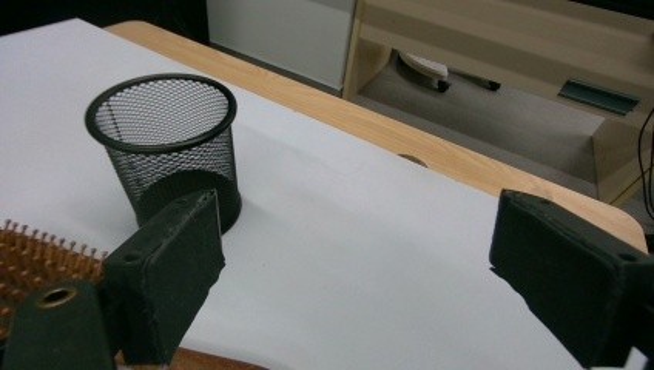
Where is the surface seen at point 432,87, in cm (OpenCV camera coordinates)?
(59.6, -55.0, 185.6)

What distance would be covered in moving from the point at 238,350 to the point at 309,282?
0.217 feet

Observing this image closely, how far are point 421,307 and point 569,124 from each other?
195.2cm

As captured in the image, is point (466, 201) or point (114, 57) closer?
point (466, 201)

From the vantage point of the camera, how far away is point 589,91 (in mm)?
1113

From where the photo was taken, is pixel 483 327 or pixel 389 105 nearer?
pixel 483 327

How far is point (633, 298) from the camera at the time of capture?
0.060m

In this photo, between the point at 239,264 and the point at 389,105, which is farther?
the point at 389,105

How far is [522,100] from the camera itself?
6.087 feet

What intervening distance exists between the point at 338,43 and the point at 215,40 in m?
0.740

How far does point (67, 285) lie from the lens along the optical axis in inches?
2.40

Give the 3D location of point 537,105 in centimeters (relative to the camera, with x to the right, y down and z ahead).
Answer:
(117.1, -44.4, 183.5)

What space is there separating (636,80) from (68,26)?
145.0cm

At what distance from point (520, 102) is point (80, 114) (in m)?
2.041

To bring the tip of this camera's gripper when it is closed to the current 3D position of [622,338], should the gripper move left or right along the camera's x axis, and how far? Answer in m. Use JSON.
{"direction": "right", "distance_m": 0.047}

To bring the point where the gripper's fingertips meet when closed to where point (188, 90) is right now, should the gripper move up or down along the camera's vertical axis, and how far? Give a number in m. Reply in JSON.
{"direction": "up", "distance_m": 0.080}

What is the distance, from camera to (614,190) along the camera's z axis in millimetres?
1262

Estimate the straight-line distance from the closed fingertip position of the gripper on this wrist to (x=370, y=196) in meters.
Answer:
0.212

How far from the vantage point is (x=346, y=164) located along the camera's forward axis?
351mm

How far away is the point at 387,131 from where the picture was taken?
0.437m

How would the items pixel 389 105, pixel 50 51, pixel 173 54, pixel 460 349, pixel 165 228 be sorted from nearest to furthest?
pixel 165 228 → pixel 460 349 → pixel 50 51 → pixel 173 54 → pixel 389 105

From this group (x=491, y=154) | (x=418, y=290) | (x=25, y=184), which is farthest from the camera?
(x=491, y=154)

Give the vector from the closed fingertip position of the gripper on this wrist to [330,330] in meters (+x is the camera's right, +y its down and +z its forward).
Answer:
(-0.005, 0.090, 0.113)

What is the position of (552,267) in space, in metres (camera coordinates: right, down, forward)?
(0.051, 0.018, 0.075)

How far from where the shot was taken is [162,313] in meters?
0.068

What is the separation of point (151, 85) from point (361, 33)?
132.3 centimetres

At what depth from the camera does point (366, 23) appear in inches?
53.73
